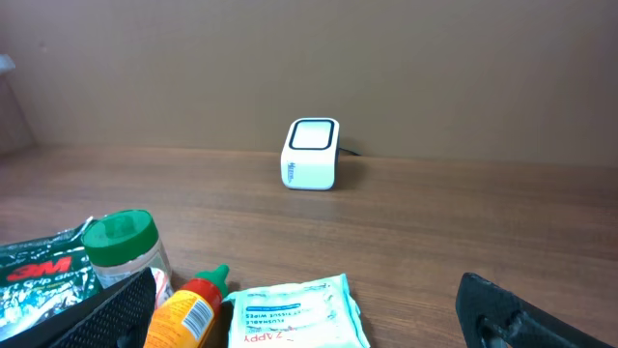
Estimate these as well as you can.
Which of these two is further from the camera: the surface at (437, 247), the surface at (472, 120)? the surface at (472, 120)
i need the depth for the surface at (243, 273)
(Unit: cm) 36.0cm
Estimate the camera's range to the surface at (372, 249). (Unit: cm) 38.0cm
